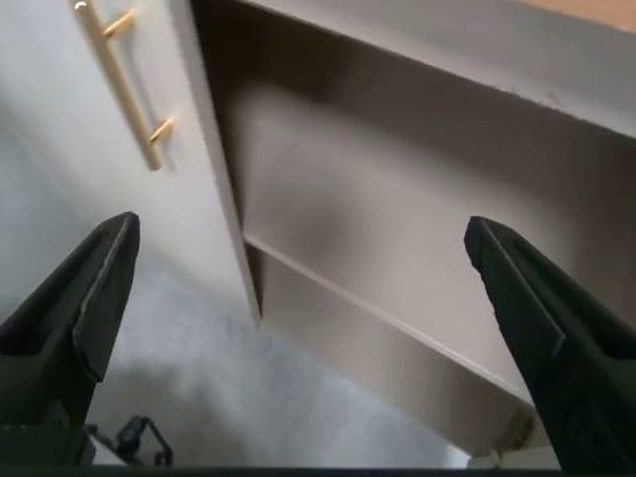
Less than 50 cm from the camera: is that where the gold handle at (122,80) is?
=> Yes
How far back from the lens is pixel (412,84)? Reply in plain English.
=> Estimated at 58.7 cm.
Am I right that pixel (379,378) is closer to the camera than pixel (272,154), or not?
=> No
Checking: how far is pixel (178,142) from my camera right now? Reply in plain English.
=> Maybe 37.2 cm.
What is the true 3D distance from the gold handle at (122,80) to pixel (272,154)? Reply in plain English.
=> I'd say 27.5 cm.
